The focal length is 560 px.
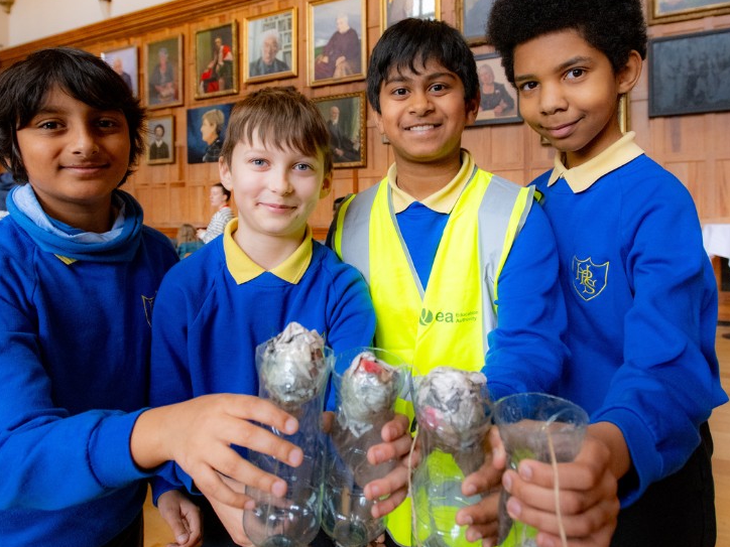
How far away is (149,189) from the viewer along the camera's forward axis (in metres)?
10.6

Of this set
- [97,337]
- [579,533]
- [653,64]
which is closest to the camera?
[579,533]

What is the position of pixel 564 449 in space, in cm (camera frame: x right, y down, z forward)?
(24, 21, 69)

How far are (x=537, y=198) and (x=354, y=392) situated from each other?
2.56 ft

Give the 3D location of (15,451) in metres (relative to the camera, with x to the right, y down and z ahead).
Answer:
(-0.50, 0.26, 0.78)

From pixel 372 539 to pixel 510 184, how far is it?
833mm

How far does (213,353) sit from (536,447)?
2.50 ft

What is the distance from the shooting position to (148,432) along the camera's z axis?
2.48 feet

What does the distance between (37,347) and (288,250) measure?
0.55m

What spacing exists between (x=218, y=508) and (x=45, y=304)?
53cm

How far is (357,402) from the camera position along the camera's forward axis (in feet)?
2.76

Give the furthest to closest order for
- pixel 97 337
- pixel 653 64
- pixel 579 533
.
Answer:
pixel 653 64 > pixel 97 337 > pixel 579 533

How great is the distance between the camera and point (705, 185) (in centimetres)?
679

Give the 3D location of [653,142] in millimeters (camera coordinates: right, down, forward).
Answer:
(3515, -1606, 6924)

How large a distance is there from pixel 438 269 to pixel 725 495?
285 cm

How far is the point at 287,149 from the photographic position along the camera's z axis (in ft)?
4.03

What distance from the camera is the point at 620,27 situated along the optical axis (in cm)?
124

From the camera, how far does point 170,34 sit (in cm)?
1008

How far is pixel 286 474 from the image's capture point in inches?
32.8

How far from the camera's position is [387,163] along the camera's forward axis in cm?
826

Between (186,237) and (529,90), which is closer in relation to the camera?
(529,90)

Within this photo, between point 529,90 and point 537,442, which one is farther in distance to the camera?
point 529,90

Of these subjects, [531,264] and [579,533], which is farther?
[531,264]
